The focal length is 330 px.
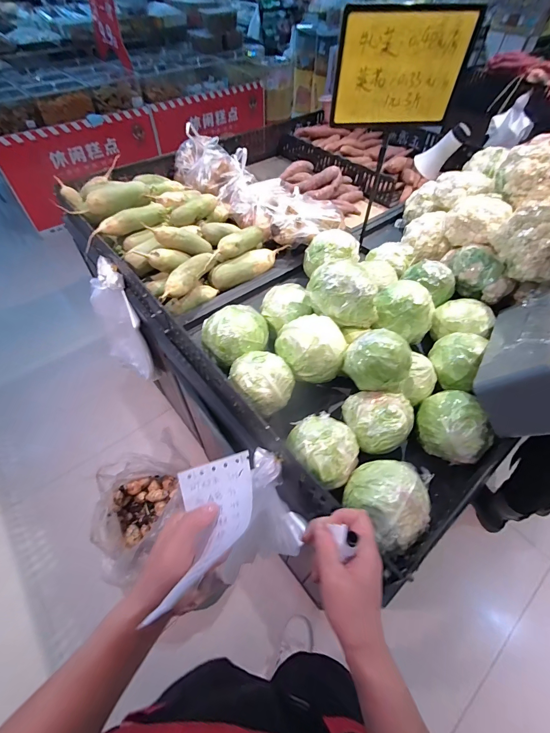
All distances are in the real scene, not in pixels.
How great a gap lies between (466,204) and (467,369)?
541 millimetres

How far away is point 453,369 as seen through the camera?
0.742 meters

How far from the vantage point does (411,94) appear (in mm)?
780

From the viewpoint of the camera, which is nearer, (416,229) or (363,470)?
(363,470)

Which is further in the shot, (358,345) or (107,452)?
(107,452)

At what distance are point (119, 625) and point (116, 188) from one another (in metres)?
1.165

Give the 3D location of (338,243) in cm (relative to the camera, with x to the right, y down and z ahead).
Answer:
(18.2, -35.4, 95.0)

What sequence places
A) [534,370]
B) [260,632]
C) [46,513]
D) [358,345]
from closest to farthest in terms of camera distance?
[534,370]
[358,345]
[260,632]
[46,513]

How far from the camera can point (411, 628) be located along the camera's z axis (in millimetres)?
1246

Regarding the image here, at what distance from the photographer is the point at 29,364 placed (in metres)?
2.035

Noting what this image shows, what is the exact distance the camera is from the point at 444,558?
1322 millimetres

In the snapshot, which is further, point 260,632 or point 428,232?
point 260,632

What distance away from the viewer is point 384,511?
0.539 metres

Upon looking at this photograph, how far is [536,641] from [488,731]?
1.058 ft

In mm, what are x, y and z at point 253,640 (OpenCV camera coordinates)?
(-76, 968, 1167)

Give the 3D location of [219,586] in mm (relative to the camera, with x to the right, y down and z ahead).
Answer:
(-203, 807, 1211)

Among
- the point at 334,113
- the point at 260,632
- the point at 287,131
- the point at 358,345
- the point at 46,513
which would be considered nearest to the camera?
the point at 358,345

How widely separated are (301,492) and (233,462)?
0.336 m

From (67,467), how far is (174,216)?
4.081ft

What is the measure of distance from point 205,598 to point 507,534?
1.207 metres

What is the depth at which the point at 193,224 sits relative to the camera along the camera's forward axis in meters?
1.089

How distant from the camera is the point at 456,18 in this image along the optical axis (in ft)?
2.229

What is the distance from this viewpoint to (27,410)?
5.510ft
